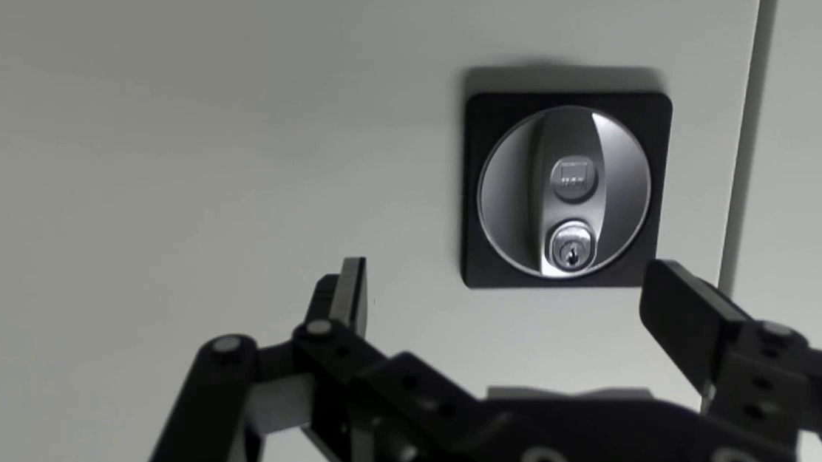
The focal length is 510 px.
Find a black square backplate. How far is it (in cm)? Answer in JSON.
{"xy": [483, 267], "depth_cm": 22.4}
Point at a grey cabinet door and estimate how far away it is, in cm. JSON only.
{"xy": [232, 168], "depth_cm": 21.6}
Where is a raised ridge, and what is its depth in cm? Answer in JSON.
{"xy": [573, 210], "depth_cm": 20.8}
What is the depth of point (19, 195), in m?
0.216
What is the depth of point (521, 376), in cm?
24.2
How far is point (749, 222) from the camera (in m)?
0.228
